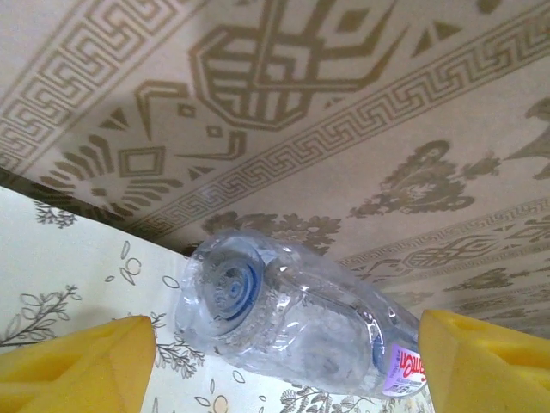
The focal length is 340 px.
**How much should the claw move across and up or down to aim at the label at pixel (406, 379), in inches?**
Right 2.5 inches, down 3.1 inches

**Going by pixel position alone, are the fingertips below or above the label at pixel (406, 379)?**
Above

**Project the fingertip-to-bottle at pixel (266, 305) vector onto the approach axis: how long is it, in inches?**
~0.7 inches

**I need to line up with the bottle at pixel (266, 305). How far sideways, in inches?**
Left 0.2 inches

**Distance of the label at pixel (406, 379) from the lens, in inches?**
~6.5 inches

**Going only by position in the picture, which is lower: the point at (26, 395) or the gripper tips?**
The point at (26, 395)

